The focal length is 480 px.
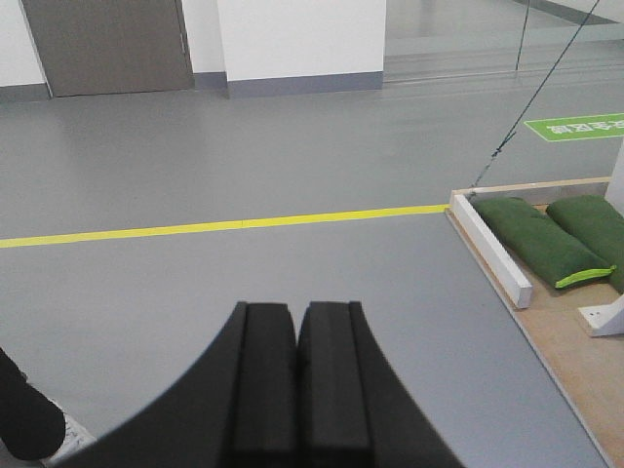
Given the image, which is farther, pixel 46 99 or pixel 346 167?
pixel 46 99

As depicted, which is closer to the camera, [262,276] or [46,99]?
[262,276]

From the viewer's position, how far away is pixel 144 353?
1283 millimetres

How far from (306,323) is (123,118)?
292.9 cm

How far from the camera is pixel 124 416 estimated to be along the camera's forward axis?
1.107m

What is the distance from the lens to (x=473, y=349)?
123.5cm

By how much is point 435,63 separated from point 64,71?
7.830 ft

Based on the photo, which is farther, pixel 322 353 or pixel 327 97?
pixel 327 97

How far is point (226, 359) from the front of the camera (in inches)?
4.15

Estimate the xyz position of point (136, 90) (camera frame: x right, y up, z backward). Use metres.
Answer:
(-1.074, 0.803, -3.189)

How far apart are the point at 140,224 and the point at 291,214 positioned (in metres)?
0.567

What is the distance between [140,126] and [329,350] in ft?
9.106

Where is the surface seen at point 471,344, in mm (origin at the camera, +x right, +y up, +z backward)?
(441, -340, -1248)

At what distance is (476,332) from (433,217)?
56.0 centimetres

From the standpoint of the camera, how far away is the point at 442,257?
5.105ft

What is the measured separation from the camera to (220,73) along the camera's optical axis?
10.290 feet

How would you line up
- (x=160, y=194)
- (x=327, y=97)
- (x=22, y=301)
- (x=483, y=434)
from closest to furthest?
(x=483, y=434), (x=22, y=301), (x=160, y=194), (x=327, y=97)

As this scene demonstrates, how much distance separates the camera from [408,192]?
6.296ft

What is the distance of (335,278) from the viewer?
149.8 cm

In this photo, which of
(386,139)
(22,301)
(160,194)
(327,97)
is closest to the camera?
(22,301)

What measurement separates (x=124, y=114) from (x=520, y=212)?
224.2 cm

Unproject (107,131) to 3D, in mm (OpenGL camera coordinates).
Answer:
(-1050, 446, -2660)

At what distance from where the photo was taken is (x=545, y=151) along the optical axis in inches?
85.71
